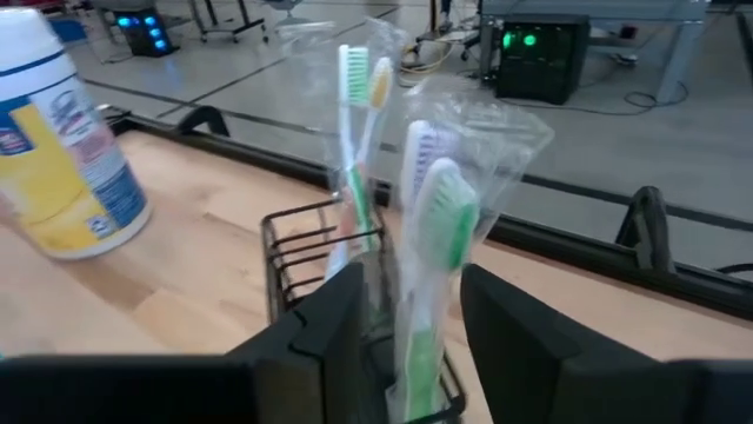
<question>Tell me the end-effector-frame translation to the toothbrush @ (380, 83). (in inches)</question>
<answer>0.3 left; 1.9 up; 5.1 forward</answer>
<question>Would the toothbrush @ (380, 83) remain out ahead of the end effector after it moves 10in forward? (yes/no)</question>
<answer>No</answer>
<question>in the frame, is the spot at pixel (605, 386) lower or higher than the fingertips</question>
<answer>Lower</answer>
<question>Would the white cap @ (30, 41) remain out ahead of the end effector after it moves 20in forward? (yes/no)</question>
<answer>No</answer>
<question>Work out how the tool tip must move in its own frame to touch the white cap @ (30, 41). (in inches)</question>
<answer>11.3 left; 3.0 up; 9.3 forward</answer>
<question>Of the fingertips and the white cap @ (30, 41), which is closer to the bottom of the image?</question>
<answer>The fingertips</answer>
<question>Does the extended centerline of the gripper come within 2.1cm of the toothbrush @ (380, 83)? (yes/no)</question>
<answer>No</answer>
